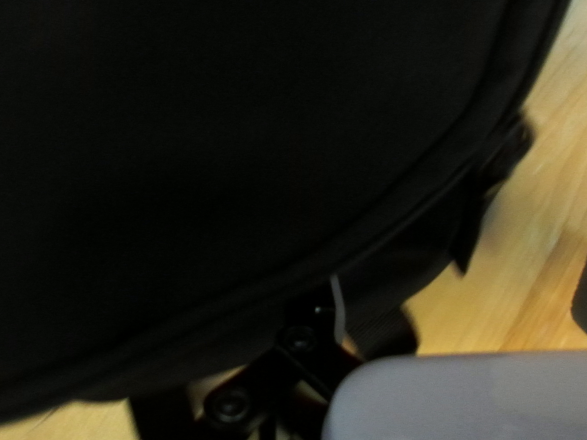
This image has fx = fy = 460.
**Question:** i need the depth for pixel (276, 233)
**Answer:** 11 centimetres.

**Question:** Does pixel (388, 420) or pixel (112, 327) sit farther from the camera?
**Answer:** Pixel (112, 327).

**Question:** does pixel (581, 416) sit closer to the lens than pixel (140, 106) does
Return a boolean.
**Answer:** True

**Question:** Depth reading at pixel (554, 64)?
**Answer:** 20 centimetres.

**Question:** What's the depth to pixel (380, 329)?
**Answer:** 18 centimetres.

